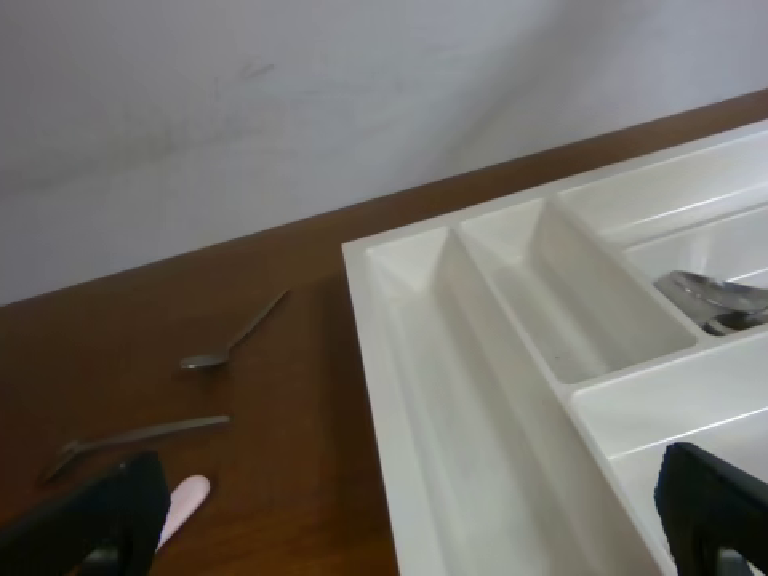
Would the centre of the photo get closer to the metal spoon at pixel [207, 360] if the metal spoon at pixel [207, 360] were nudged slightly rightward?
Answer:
Yes.
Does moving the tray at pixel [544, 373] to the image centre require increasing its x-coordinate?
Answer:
No.
